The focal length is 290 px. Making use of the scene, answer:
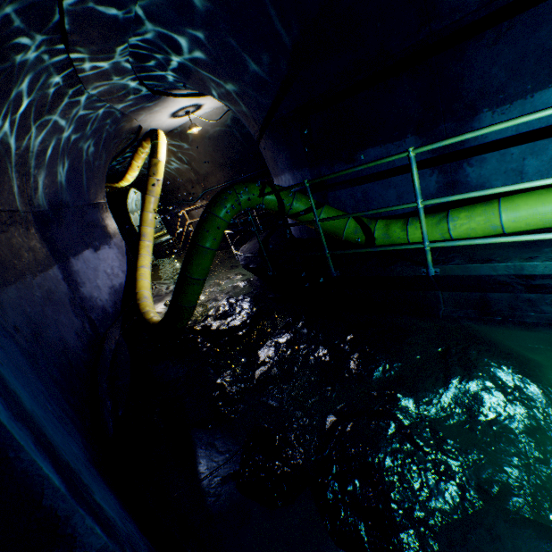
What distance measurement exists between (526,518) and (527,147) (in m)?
3.53

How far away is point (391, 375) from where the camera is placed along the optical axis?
2975 mm

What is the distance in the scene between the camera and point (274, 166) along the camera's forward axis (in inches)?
225

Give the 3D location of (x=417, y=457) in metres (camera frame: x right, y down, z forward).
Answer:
(1.03, 1.32, 2.05)

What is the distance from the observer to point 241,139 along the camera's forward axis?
10.6m

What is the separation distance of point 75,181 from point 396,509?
7.84 metres

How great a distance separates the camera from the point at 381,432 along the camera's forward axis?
7.29 ft

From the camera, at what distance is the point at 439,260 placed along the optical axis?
10.4 ft

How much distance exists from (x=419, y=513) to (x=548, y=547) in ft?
2.13

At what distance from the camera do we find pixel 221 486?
2.39 m

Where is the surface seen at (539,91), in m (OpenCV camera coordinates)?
(2.72, -1.91, 2.96)

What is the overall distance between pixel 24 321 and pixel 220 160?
31.6 feet

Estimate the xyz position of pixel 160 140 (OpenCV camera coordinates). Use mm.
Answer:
(-3252, -3809, 8117)

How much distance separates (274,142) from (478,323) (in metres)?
4.32

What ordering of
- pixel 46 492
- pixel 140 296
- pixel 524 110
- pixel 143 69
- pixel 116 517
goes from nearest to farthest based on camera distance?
pixel 46 492 → pixel 116 517 → pixel 524 110 → pixel 143 69 → pixel 140 296

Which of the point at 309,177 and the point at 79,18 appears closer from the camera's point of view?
the point at 79,18

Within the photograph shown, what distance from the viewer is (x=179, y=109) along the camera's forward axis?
778 centimetres

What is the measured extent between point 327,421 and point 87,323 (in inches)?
184

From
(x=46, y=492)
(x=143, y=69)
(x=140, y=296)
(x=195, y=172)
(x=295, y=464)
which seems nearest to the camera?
(x=46, y=492)

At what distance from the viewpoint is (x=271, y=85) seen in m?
4.51

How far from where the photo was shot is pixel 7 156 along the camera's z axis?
416 centimetres

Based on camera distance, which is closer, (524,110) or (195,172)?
(524,110)

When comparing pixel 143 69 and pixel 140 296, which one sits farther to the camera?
pixel 140 296
